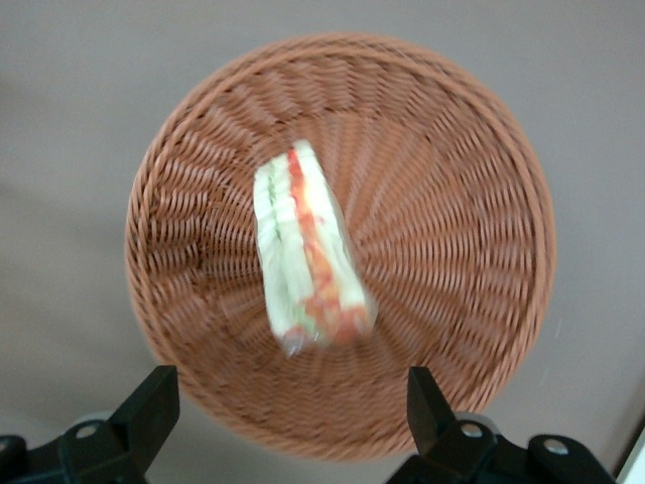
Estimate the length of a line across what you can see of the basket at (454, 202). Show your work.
True size ≈ 28.6 cm
Edge pixels: (153, 347), (527, 142)
Apparent size = sqrt((527 - 153)^2 + (347 - 142)^2) = 426 px
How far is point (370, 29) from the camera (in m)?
0.296
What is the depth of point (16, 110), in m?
0.308
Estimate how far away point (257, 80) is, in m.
0.256
